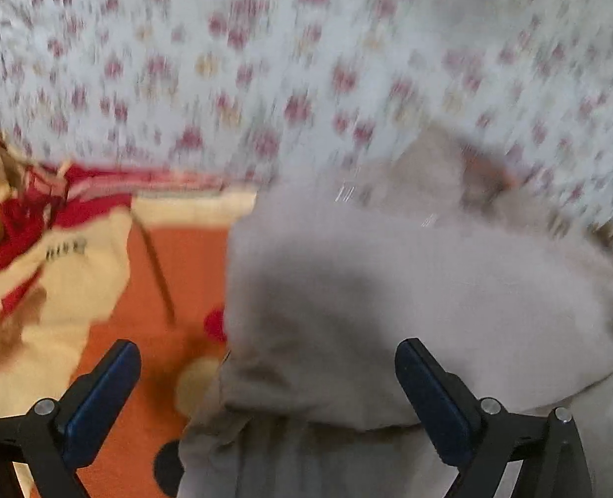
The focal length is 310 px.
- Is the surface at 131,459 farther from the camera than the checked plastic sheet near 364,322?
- No checked plastic sheet in view, so I can't say.
- Locate the white floral sheet with one point.
- 283,54
